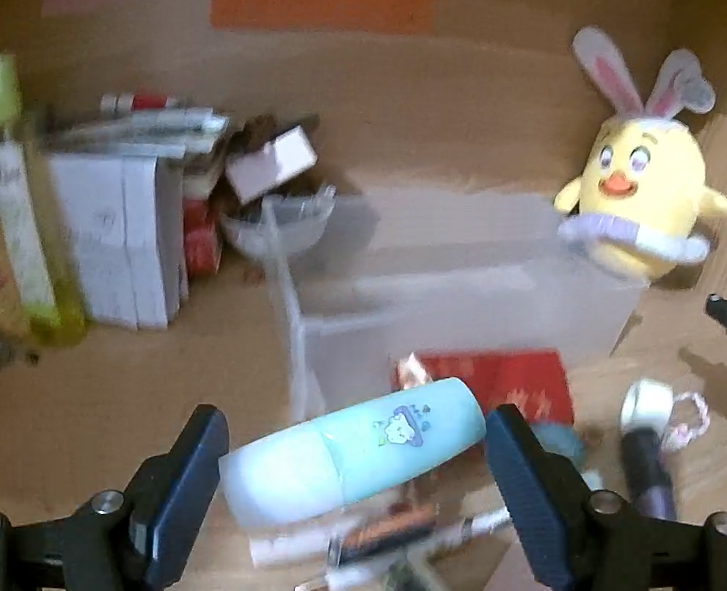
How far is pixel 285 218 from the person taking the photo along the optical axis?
0.352 meters

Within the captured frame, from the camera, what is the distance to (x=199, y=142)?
0.289 meters

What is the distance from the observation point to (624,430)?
0.836 ft

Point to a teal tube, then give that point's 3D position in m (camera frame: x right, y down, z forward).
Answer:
[359, 457], at (-0.001, 0.038, 0.102)

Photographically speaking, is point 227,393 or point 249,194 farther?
point 249,194

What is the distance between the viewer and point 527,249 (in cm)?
43.0

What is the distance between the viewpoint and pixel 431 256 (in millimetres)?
411

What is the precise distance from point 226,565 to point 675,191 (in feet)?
1.544

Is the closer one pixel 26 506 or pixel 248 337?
pixel 26 506

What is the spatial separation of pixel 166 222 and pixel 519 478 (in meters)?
0.296

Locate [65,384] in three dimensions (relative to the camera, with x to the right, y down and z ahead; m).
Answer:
(-0.210, 0.063, 0.263)

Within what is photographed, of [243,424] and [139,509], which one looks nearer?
[139,509]

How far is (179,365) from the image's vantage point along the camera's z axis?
11.56 inches

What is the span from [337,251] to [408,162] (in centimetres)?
14.9

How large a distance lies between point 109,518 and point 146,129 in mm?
312

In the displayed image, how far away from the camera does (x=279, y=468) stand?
0.322 feet

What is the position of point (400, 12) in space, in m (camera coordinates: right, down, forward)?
(0.037, -0.273, 0.373)

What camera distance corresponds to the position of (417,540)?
18.9cm
